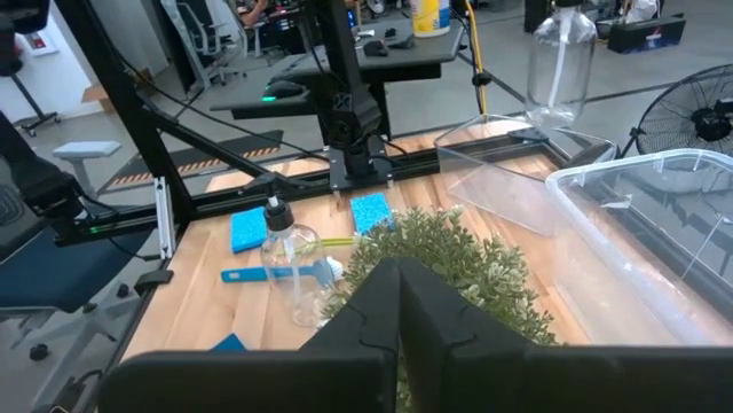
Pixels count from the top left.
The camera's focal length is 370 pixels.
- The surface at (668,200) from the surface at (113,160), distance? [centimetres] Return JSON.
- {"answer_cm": 411.1}
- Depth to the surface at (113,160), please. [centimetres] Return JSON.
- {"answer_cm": 348.3}
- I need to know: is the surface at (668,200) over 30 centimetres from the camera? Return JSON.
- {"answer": true}
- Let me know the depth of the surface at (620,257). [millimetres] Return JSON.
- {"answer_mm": 301}
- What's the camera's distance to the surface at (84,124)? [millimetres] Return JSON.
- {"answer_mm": 4428}
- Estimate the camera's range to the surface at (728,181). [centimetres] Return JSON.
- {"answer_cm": 37.6}
